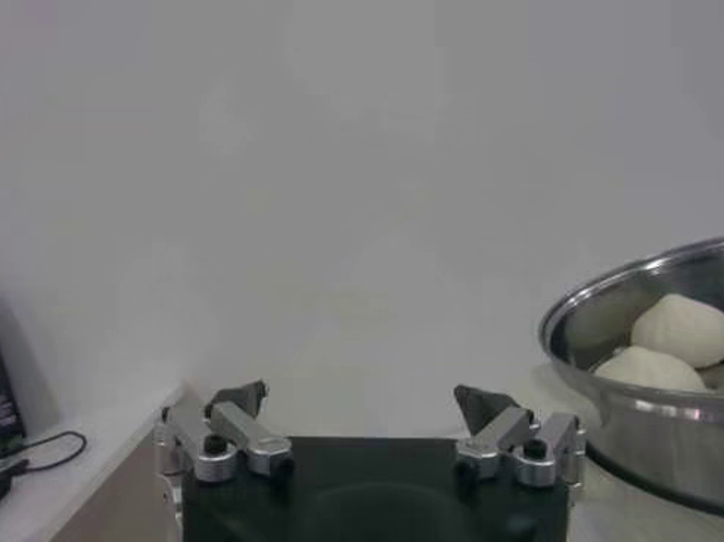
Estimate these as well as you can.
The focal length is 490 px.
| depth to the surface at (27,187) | 70.8 centimeters. |
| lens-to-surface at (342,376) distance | 72.2 centimeters. |
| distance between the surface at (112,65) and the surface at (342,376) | 55.7 centimeters. |
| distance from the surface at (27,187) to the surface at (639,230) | 88.1 centimeters. |
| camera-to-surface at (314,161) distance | 67.7 centimeters. |
